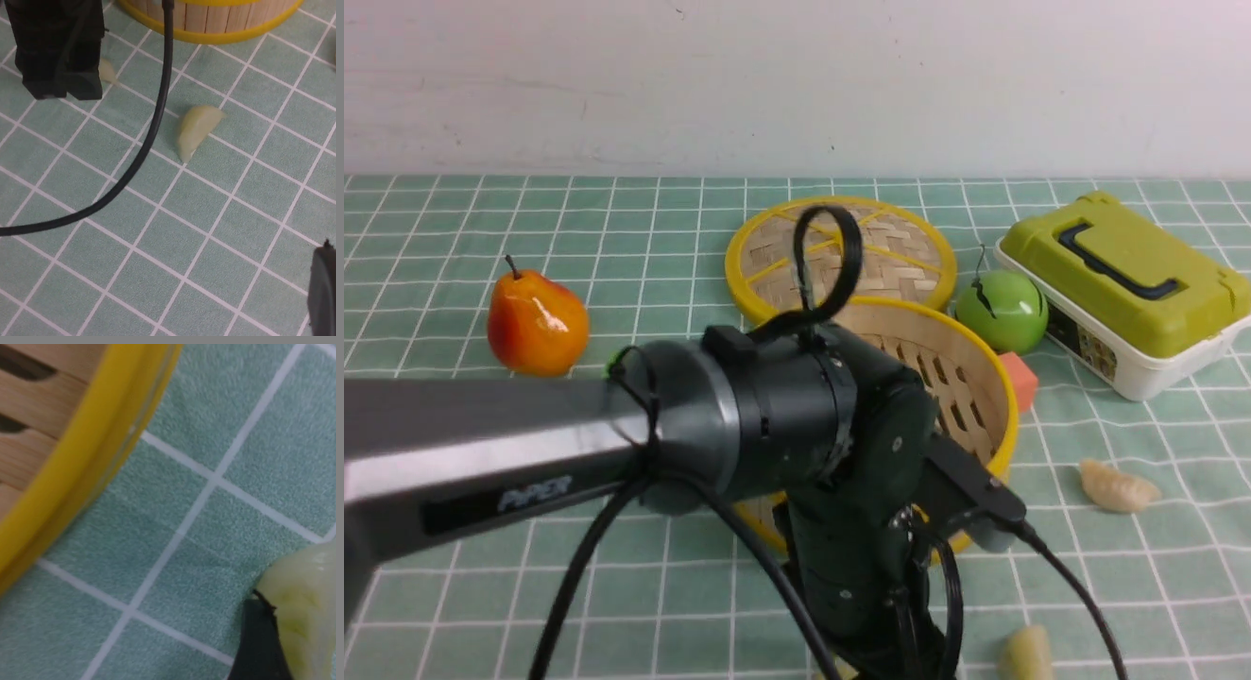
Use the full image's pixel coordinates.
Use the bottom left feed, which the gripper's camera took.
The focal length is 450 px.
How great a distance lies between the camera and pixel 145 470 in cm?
13.9

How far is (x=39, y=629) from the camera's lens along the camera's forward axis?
0.146 meters

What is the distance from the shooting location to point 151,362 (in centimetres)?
7.4

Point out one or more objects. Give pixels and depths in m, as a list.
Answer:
- steamer (70,481): 0.072 m

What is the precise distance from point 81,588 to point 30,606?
0.054 ft

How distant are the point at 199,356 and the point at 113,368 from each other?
0.239 ft

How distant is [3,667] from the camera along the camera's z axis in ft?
0.486

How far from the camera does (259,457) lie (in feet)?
0.458

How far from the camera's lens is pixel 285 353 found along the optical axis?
135 millimetres

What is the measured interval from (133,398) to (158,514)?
7.0cm

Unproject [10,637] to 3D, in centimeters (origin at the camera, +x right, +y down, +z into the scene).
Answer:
(-5.0, 4.0, 14.6)

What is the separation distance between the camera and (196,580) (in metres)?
0.145

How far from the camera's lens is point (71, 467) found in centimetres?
7.1

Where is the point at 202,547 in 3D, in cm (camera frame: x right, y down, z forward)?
(1.1, 1.1, 14.3)
